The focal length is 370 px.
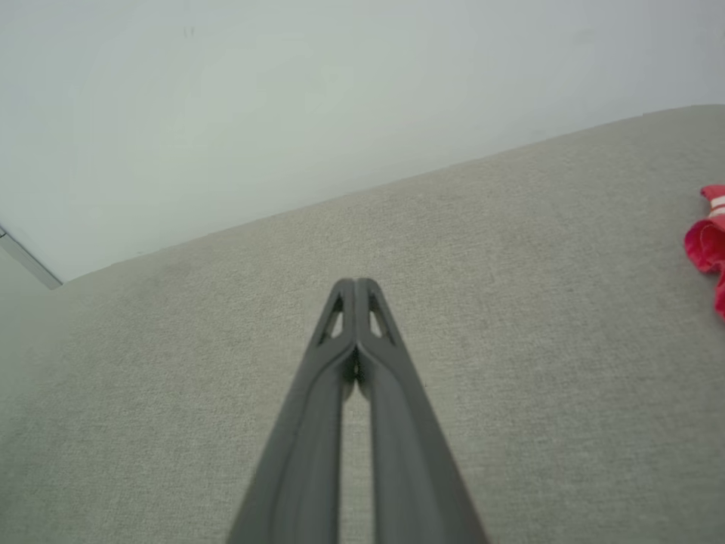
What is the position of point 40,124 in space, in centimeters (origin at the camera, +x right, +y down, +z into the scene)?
(-59.0, -27.1, 63.5)

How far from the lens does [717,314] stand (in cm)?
21.0

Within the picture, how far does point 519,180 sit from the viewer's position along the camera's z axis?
0.374 meters

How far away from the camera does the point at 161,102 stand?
0.600 meters

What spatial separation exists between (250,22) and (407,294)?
0.487 metres

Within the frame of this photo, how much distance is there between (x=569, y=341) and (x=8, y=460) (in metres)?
0.471

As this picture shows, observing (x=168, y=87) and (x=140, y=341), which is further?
(x=168, y=87)

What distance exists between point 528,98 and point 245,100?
442 mm

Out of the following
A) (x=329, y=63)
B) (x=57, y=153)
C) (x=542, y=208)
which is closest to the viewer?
(x=542, y=208)

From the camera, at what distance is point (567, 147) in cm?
40.8

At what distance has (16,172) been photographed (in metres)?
0.702

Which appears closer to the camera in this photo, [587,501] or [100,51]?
[587,501]

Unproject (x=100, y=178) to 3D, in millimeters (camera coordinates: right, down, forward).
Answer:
(-516, -184, 698)

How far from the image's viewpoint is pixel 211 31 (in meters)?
0.532

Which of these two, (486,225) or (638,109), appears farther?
(638,109)

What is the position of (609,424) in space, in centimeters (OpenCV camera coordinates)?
(12.7, 7.8, 19.0)

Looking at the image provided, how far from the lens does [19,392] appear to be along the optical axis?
0.385 metres

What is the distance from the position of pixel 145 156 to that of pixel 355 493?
0.694 m

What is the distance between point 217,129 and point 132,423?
499 millimetres

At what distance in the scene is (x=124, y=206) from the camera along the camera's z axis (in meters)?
0.734

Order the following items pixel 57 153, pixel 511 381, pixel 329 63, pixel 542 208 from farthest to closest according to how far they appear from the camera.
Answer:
1. pixel 57 153
2. pixel 329 63
3. pixel 542 208
4. pixel 511 381

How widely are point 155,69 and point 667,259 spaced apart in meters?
0.701

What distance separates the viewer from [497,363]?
0.230m
